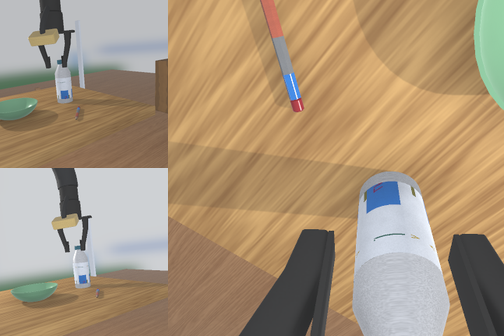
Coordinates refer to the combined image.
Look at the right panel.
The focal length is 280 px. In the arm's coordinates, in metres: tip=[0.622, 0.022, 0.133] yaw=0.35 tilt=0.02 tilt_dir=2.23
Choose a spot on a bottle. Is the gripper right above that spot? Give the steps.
Bottle: at (396, 262)
Going straight down, the gripper lands at: (381, 117)
Gap right in the picture ≈ 0.007 m
Gap up in the picture ≈ -0.048 m
Picture right, in the arm's axes = (cos(yaw), sin(yaw)) = (cos(0.35), sin(0.35)) = (0.939, 0.343)
Picture up, in the arm's axes = (-sin(yaw), cos(yaw)) = (-0.343, 0.939)
Move = gap right × picture right + gap up × picture up = 0.007 × (0.939, 0.343) + (-0.048) × (-0.343, 0.939) = (0.023, -0.043) m
New position = tip + move = (0.622, 0.022) + (0.023, -0.043) = (0.645, -0.021) m
Distance to move = √(0.023² + (-0.043)²) = 0.049 m
Lined up (within 0.02 m)? 0.049 ≥ 0.02, so no
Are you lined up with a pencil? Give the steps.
Pencil: at (278, 39)
Going straight down, the gripper lands at: (381, 117)
Gap right in the picture ≈ -0.071 m
Gap up in the picture ≈ 0.055 m
Picture right, in the arm's axes = (cos(yaw), sin(yaw)) = (cos(0.35), sin(0.35)) = (0.939, 0.343)
Picture up, in the arm's axes = (-sin(yaw), cos(yaw)) = (-0.343, 0.939)
Move = gap right × picture right + gap up × picture up = -0.071 × (0.939, 0.343) + 0.055 × (-0.343, 0.939) = (-0.086, 0.027) m
New position = tip + move = (0.622, 0.022) + (-0.086, 0.027) = (0.536, 0.049) m
Distance to move = √((-0.086)² + 0.027²) = 0.090 m
Lined up (within 0.02 m)? 0.090 ≥ 0.02, so no
